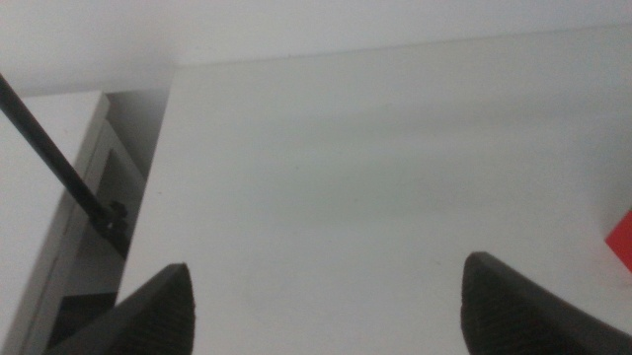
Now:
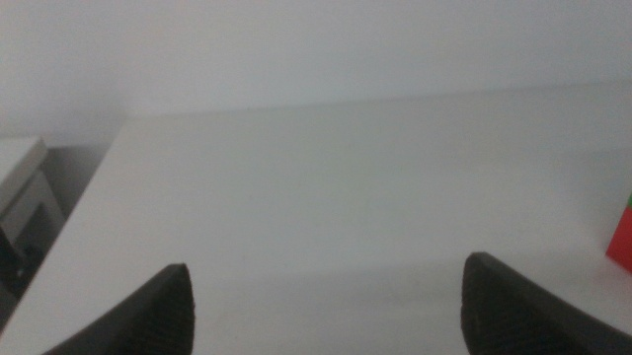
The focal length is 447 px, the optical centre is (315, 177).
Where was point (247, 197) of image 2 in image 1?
[296, 167]
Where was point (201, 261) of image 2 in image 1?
[263, 235]
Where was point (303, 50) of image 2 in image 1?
out of view
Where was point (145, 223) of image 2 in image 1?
[211, 193]
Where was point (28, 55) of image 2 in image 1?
[77, 14]
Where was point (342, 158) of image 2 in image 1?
[382, 121]
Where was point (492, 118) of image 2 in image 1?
[534, 70]
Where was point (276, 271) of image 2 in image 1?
[326, 248]
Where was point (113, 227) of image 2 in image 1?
[184, 197]
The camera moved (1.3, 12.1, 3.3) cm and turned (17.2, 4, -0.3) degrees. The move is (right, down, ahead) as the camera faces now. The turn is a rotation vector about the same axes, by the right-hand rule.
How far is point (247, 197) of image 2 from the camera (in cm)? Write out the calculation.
Same point in image 1: (296, 167)
Lens distortion: small
Without the rotation = (296, 167) rotated by (-17.2, -4, 0.3) degrees = (263, 305)
Disparity in y = 305 - 197 = 108 px
Pixels from centre = 305 - 177 = 128 px
Depth = (focal length × move down - pixels from centre × move ahead) / disparity = (447 × 12.1 - 128 × 3.3) / 108 = (5408.7 - 422.4) / 108 = 4986.3 / 108 = 46.2 cm
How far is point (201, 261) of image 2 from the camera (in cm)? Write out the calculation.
Same point in image 1: (263, 235)
Lens distortion: small
Without the rotation = (263, 235) rotated by (-17.2, -4, 0.3) degrees = (224, 383)
Disparity in y = 383 - 261 = 122 px
Pixels from centre = 383 - 177 = 206 px
Depth = (focal length × move down - pixels from centre × move ahead) / disparity = (447 × 12.1 - 206 × 3.3) / 122 = (5408.7 - 679.8) / 122 = 4728.9 / 122 = 38.8 cm
